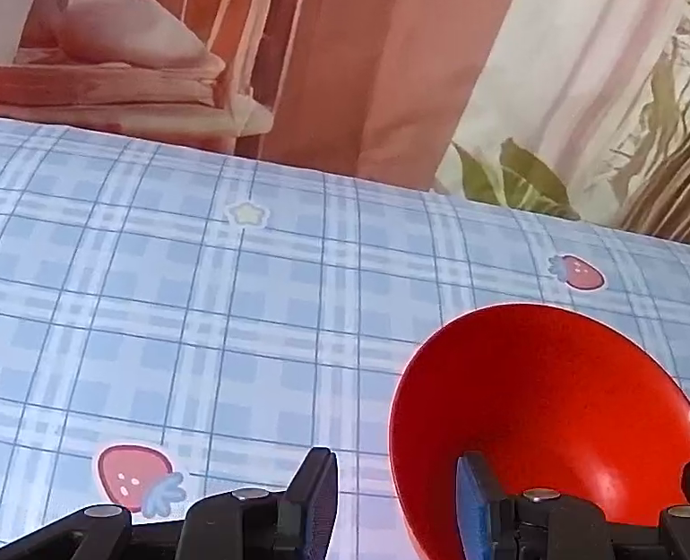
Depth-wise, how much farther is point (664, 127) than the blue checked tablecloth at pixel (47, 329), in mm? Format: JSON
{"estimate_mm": 152}

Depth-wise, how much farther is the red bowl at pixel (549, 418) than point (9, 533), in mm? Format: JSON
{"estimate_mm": 30}

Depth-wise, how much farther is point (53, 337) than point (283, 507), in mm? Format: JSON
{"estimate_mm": 144}

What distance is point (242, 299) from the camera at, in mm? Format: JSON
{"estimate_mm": 276}

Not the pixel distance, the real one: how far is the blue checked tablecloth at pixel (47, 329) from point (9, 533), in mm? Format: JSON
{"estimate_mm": 84}

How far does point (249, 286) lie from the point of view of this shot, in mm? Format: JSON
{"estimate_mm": 281}

